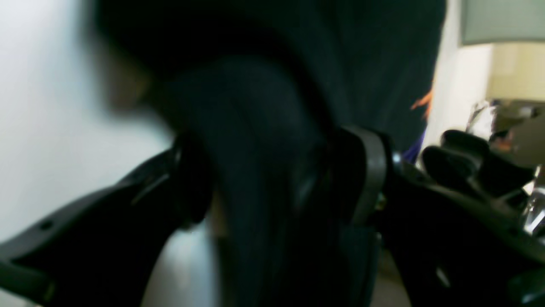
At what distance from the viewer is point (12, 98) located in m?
0.063

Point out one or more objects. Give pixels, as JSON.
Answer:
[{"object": "T-shirt", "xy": [263, 128]}]

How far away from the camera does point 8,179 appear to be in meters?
0.067
